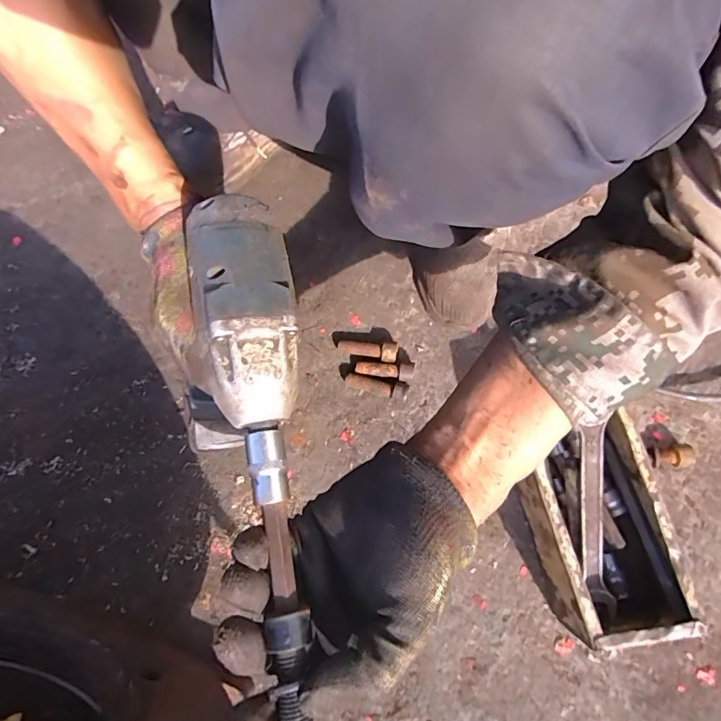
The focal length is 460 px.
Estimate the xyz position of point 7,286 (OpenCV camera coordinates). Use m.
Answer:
(-0.422, -0.089, 0.546)

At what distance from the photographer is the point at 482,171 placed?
162mm

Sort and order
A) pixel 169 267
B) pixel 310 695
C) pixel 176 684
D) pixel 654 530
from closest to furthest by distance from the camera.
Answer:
pixel 310 695, pixel 169 267, pixel 176 684, pixel 654 530

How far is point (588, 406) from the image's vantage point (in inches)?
10.69

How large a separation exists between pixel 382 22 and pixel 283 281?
15.0 centimetres

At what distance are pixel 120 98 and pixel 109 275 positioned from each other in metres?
0.293

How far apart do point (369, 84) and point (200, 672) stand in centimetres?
44.5

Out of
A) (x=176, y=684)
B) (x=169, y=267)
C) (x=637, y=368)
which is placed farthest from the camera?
(x=176, y=684)

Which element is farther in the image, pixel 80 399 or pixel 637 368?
pixel 80 399

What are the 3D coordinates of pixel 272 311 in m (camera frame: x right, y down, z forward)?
(-0.048, -0.027, 0.250)

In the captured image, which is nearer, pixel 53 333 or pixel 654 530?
pixel 654 530

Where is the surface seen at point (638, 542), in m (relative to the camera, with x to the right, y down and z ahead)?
(0.264, 0.173, 0.433)

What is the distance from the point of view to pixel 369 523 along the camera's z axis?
9.67 inches

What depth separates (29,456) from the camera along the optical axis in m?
0.496

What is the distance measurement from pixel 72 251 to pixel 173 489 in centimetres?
31.2

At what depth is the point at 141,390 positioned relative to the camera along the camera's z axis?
51.6 cm

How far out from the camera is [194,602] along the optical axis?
457mm

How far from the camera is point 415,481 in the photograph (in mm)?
257

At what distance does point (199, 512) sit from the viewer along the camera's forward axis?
48.1 centimetres

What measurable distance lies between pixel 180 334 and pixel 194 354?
0.053 ft

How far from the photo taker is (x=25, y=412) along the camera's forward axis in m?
0.512

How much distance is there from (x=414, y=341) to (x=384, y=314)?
0.155 ft

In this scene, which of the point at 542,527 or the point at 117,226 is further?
the point at 117,226
